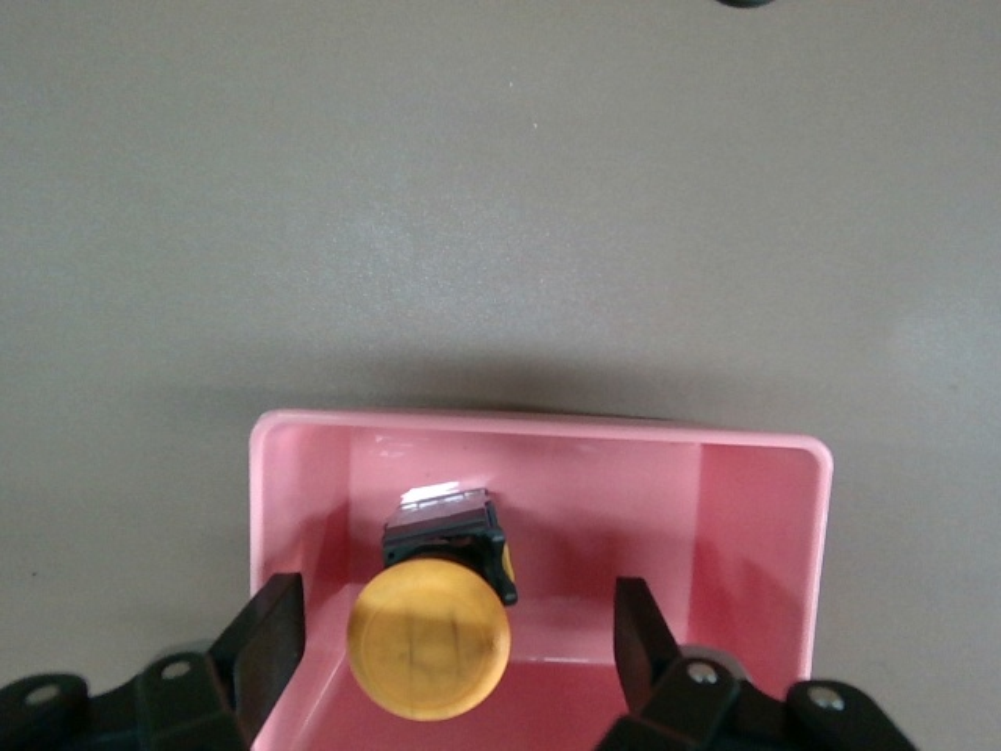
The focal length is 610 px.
Were the photo reflected across its vertical midline, where would the pink bin seen at (x=713, y=515) end up, right or left? Answer: left
Which vertical edge of the picture, left or right, is nearest to the pink bin seen at (x=713, y=515)? Answer: right
